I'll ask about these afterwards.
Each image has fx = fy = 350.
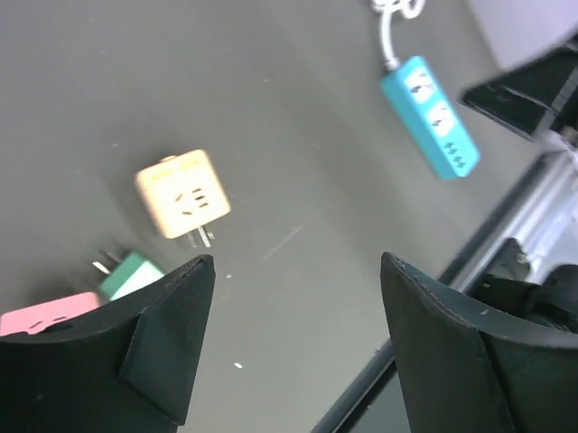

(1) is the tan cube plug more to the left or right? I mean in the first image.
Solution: left
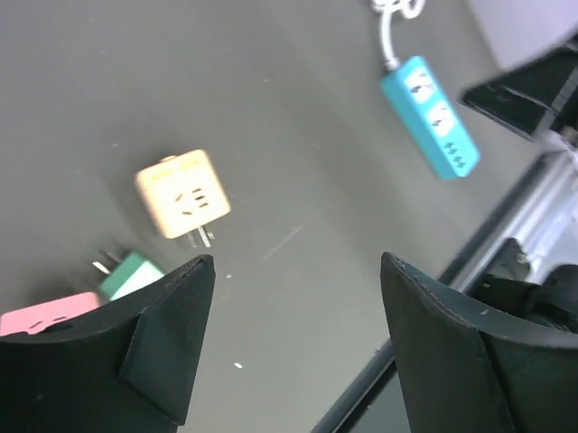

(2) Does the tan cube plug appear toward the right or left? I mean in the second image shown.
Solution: left
